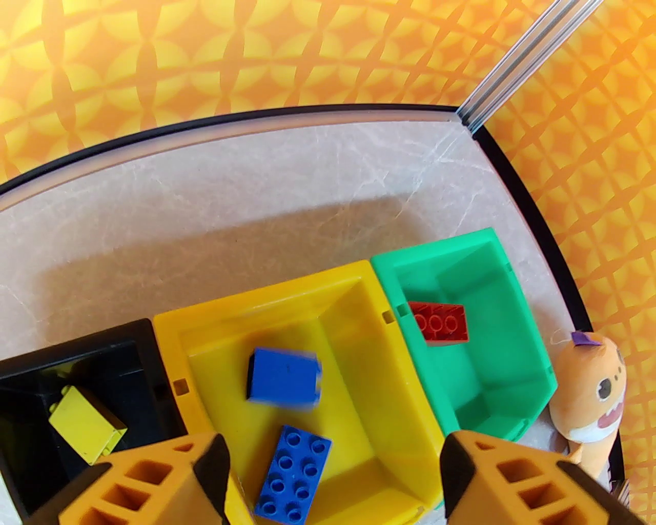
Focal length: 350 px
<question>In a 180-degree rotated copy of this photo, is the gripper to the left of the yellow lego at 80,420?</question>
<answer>yes</answer>
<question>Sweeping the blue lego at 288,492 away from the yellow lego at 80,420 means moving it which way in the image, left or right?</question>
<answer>right</answer>
